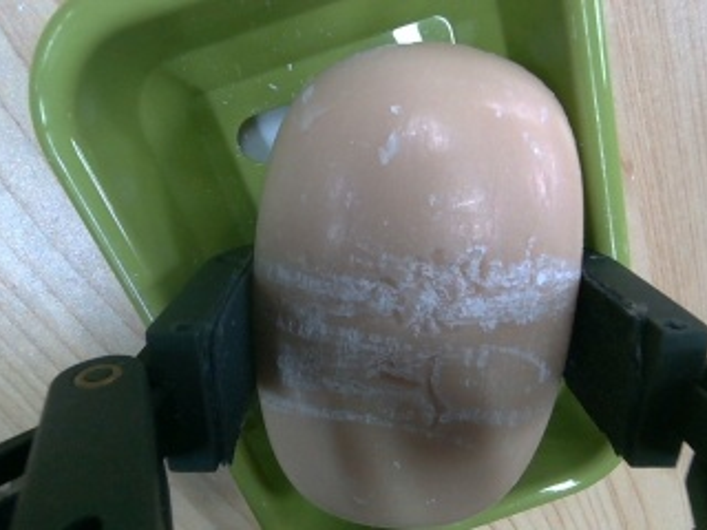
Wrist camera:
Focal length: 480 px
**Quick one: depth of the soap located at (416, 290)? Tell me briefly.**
About 2.8 inches from the camera.

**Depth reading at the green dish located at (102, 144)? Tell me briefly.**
Estimated at 3.1 inches.

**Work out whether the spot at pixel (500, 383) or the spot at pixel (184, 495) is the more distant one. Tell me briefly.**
The spot at pixel (184, 495) is the farther one.

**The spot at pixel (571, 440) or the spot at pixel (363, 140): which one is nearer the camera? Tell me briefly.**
The spot at pixel (363, 140) is nearer.

